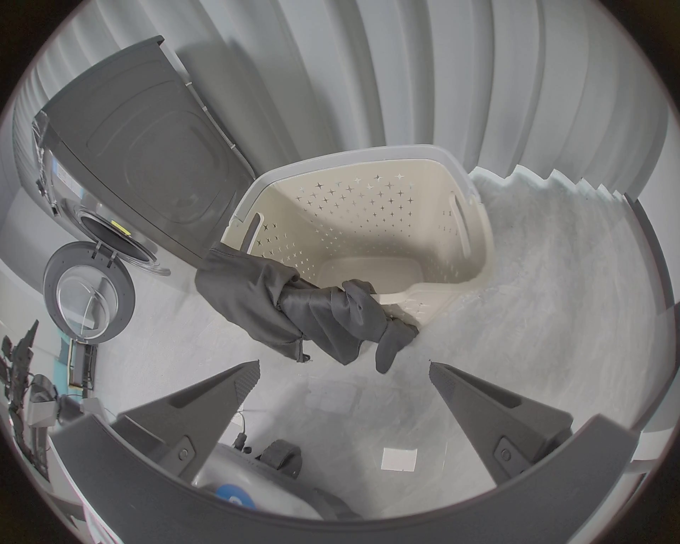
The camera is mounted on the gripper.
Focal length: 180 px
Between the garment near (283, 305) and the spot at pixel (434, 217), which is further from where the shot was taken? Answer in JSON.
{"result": "spot at pixel (434, 217)"}
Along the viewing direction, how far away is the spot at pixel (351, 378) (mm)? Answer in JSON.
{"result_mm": 448}
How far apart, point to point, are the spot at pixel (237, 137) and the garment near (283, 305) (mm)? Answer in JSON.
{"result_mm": 684}
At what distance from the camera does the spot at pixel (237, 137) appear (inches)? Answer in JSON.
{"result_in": 20.8}
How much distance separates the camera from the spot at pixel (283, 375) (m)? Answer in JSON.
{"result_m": 0.497}
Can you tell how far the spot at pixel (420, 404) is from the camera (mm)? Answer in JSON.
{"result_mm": 371}
